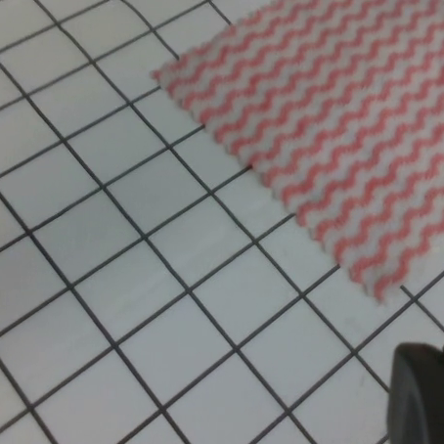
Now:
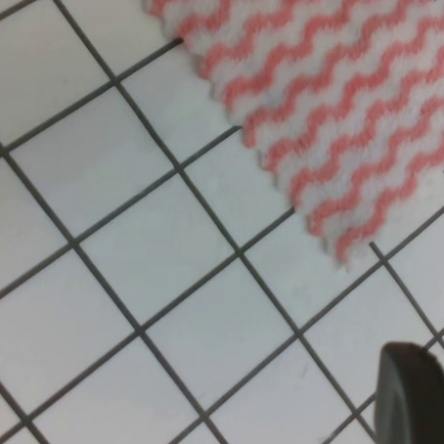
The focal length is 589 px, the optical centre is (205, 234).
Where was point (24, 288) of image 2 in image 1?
[158, 319]
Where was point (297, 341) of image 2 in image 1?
[354, 358]
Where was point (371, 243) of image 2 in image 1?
[401, 286]
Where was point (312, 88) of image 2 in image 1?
[342, 188]
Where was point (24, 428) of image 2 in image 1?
[161, 414]
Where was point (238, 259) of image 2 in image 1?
[302, 300]
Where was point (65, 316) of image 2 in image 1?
[185, 338]
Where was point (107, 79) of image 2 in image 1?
[205, 192]
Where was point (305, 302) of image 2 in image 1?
[356, 329]
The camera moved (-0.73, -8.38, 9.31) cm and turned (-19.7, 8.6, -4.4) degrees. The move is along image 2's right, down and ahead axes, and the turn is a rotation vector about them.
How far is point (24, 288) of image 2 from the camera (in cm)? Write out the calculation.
Match in image 1: (158, 319)
Lens distortion: small
With the camera's turn undone = (158, 319) rotated by (19.7, -8.6, 4.4) degrees = (67, 106)
Disparity in y = 106 - 288 = -182 px
Pixels from centre = 106 - 234 = -128 px
Depth = (focal length * move down - pixels from centre * move ahead) / disparity = (589 * (-8.38) - (-128) * 9.31) / (-182) = (-4935.82 - (-1191.68)) / (-182) = -3744.14 / (-182) = 20.6 cm
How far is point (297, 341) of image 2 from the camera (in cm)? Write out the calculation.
Match in image 1: (354, 358)
Lens distortion: small
With the camera's turn undone = (354, 358) rotated by (19.7, -8.6, 4.4) degrees = (259, 160)
Disparity in y = 160 - 341 = -181 px
Pixels from centre = 160 - 234 = -74 px
Depth = (focal length * move down - pixels from centre * move ahead) / disparity = (589 * (-8.38) - (-74) * 9.31) / (-181) = (-4935.82 - (-688.94)) / (-181) = -4246.88 / (-181) = 23.5 cm
